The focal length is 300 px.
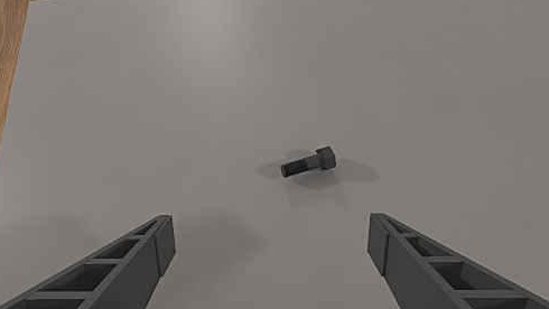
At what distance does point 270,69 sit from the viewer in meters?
0.23

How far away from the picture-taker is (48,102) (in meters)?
0.21

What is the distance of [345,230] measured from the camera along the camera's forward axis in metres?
0.16

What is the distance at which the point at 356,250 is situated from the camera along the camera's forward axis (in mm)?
151

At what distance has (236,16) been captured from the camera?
26.6 centimetres

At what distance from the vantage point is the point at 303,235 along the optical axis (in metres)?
0.15

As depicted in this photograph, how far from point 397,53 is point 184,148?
6.85 inches

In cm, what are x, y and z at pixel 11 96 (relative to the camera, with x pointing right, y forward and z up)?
(-18.8, 21.0, 4.1)

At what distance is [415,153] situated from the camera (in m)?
0.18

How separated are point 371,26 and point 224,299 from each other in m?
0.23

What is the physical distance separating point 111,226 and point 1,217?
63mm

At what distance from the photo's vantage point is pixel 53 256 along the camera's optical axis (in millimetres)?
147

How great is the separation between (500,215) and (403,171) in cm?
5.1

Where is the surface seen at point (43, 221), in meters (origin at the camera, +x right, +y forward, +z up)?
(-0.125, 0.158, -0.036)

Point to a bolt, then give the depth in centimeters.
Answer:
[307,164], 16.8 centimeters

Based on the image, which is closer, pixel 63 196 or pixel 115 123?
pixel 63 196

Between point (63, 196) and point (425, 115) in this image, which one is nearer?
point (63, 196)
